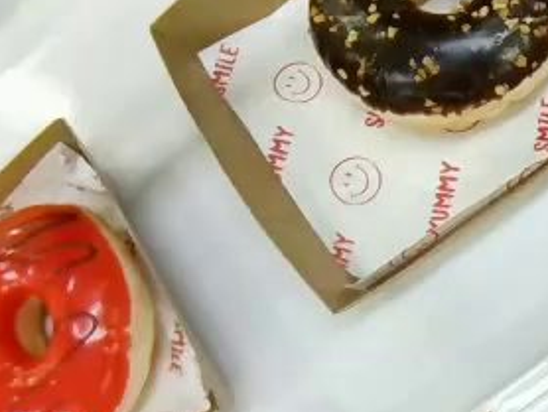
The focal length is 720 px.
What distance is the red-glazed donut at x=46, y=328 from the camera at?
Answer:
I'd estimate 0.273 metres.
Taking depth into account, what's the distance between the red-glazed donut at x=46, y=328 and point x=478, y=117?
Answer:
0.181 metres
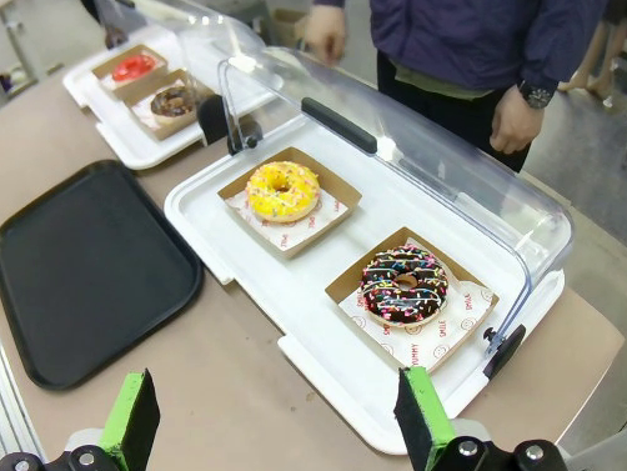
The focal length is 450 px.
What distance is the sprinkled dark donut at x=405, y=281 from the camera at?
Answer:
I'd estimate 0.461 metres.
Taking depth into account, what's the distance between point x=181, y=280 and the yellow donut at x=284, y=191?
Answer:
0.171 metres
